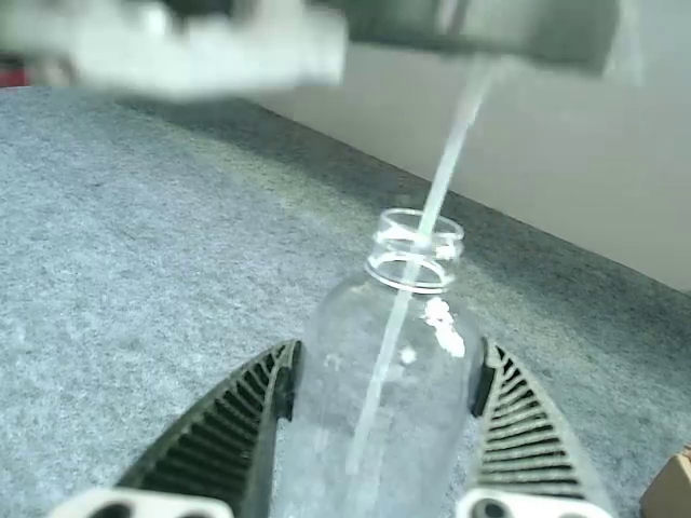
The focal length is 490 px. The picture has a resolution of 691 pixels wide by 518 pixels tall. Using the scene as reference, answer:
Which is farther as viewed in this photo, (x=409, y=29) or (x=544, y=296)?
(x=544, y=296)

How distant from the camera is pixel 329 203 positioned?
1.459 ft

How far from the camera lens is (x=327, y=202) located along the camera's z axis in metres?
0.45

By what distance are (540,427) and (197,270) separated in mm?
283

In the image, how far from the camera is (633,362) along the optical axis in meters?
0.33

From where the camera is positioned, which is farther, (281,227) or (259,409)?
(281,227)

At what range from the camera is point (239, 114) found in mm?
592

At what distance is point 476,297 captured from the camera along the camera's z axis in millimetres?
360

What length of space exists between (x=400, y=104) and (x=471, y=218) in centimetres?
14.6

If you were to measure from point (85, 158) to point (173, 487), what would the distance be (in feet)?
1.47

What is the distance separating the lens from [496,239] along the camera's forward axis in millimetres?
438

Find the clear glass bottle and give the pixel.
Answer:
[378, 421]

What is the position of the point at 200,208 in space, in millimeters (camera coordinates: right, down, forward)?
(-131, -42, 403)

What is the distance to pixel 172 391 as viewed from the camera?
0.25 meters

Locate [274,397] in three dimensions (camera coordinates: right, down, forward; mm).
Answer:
(-19, 31, 108)

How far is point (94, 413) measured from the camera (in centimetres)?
23.4

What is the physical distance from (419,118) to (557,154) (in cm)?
14.2

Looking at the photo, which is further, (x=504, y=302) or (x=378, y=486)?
(x=504, y=302)
